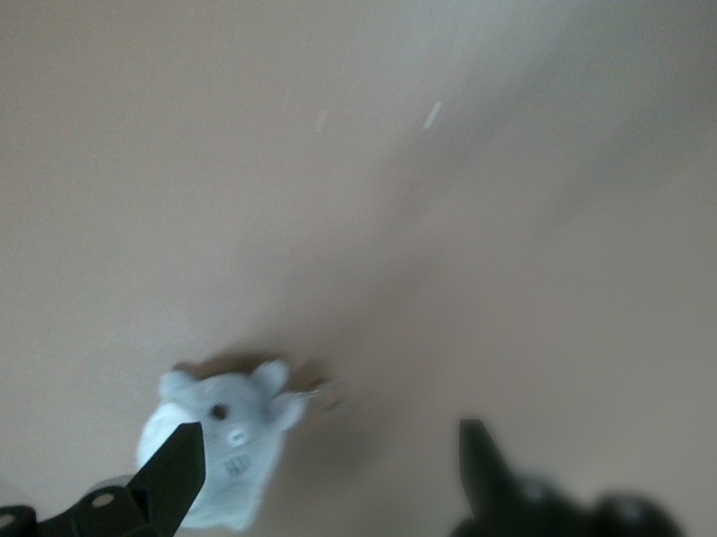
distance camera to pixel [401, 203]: 10.8 inches
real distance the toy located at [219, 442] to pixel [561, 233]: 10.2 inches
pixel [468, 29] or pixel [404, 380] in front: pixel [468, 29]
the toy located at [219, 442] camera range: 11.1 inches
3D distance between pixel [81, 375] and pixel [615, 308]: 15.0 inches
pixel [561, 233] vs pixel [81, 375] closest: pixel [561, 233]
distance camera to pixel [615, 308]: 11.2 inches
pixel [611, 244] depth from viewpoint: 10.8 inches
